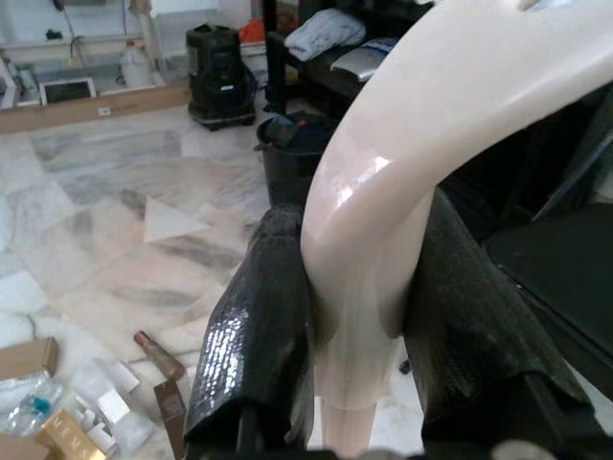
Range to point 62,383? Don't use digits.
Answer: Eighty-two centimetres
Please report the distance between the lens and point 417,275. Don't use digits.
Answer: Seven centimetres
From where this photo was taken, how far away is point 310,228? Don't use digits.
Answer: Six centimetres
